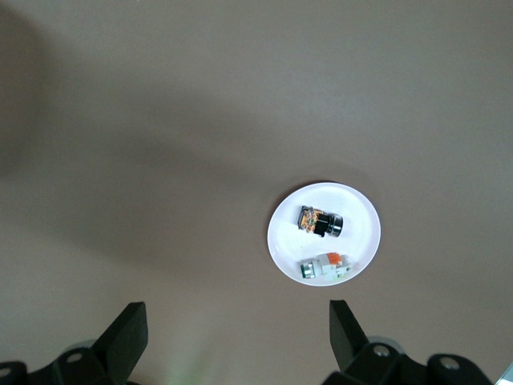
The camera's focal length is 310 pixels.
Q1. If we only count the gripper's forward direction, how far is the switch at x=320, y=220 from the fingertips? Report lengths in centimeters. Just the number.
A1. 32

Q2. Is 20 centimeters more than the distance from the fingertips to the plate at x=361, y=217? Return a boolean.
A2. false

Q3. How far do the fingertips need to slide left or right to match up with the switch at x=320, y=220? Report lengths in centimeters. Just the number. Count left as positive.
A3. -11

